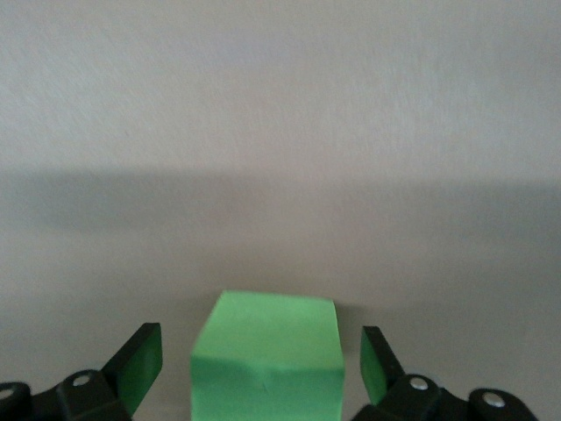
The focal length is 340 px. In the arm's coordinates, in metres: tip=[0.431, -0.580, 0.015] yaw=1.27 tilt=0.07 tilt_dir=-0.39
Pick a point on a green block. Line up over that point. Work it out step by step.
Green block: at (265, 356)
Going straight down, the gripper lands at: (261, 342)
Gap right in the image ≈ 0.004 m
Gap up in the image ≈ 0.015 m, ignoring height (the point only appears below the landing spot because of the viewpoint)
Image right, in the arm's axes = (cos(yaw), sin(yaw)) = (cos(1.27), sin(1.27)) = (0.296, 0.955)
Image up, in the arm's axes = (-sin(yaw), cos(yaw)) = (-0.955, 0.296)
Move = gap right × image right + gap up × image up = 0.004 × (0.296, 0.955) + 0.015 × (-0.955, 0.296) = (-0.013, 0.008) m
Target = tip + move = (0.431, -0.580) + (-0.013, 0.008) = (0.418, -0.572) m
Length of the move = √((-0.013)² + 0.008²) = 0.015 m
Already lined up (within 0.02 m)? 0.015 < 0.02, so yes
